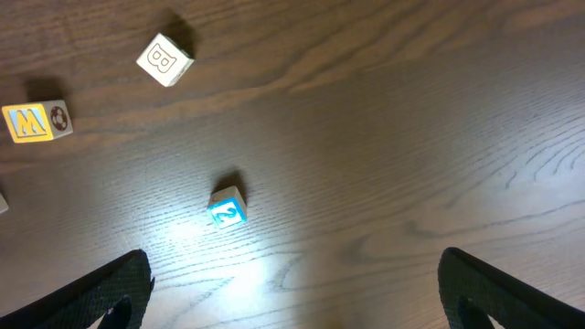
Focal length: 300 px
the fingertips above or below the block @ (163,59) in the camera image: below
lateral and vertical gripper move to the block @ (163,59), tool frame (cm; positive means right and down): (-10.2, -4.8)
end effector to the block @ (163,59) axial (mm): 176
